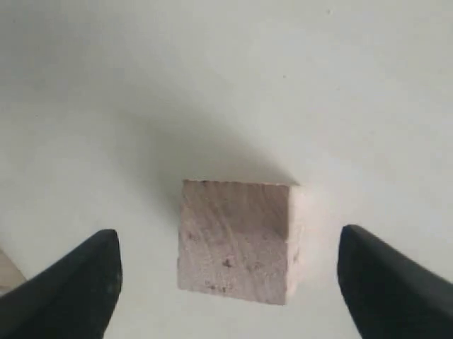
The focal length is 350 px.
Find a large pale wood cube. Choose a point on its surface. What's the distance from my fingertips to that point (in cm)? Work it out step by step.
Where the fingertips would meet: at (229, 254), depth ≈ 12.0 cm
Large pale wood cube: at (241, 229), depth ≈ 15.0 cm
Forward = object depth - fingertip depth = 15.0 - 12.0 = 3.0 cm
Right of the fingertips ≈ 0.6 cm
Down from the fingertips ≈ -0.2 cm
Total distance = √(forward² + right² + down²) = √(3.0² + 0.6² + (-0.2)²) = 3.1 cm
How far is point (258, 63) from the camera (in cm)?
21.4
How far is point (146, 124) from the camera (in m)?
0.24
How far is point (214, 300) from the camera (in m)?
0.21
